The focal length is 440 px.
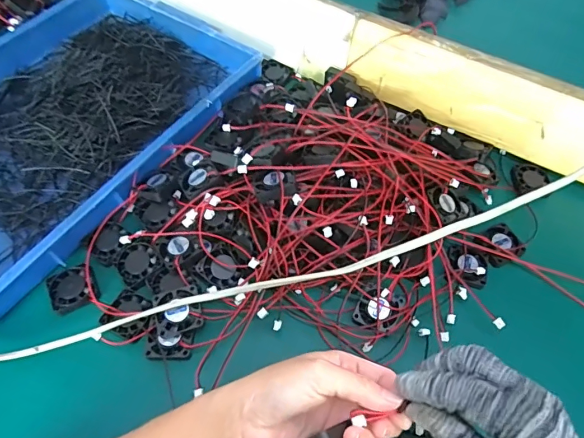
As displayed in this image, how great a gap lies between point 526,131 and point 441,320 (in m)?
0.247

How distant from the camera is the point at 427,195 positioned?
439 mm

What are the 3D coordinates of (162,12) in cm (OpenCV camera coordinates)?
(-17.7, -28.4, 61.6)

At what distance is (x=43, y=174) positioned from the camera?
0.507 meters

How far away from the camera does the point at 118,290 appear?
0.437m

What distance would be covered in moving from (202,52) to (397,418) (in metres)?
0.530

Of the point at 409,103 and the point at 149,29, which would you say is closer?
the point at 409,103

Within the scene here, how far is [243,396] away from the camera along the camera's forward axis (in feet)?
0.953

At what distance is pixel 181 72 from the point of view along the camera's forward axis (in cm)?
58.1

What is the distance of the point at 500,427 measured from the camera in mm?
226

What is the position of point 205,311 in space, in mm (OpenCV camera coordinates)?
(-79, 85, 411)

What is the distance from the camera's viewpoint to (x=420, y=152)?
0.482 m

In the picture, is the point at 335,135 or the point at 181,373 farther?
the point at 335,135

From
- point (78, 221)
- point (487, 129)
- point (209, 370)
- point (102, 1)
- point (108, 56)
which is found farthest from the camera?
point (102, 1)

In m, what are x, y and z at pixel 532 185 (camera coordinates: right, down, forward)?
(0.281, -0.039, 0.492)

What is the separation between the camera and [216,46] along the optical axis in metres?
0.601

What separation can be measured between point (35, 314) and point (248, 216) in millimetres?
222

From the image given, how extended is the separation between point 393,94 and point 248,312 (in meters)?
0.331

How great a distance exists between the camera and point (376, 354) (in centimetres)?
39.1

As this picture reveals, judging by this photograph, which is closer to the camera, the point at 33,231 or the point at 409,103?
the point at 33,231

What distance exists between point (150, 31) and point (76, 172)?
22.5 cm

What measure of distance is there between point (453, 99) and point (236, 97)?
10.32 inches

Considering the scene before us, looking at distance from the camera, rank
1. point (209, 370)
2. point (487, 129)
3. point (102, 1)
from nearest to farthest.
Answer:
point (209, 370) < point (487, 129) < point (102, 1)
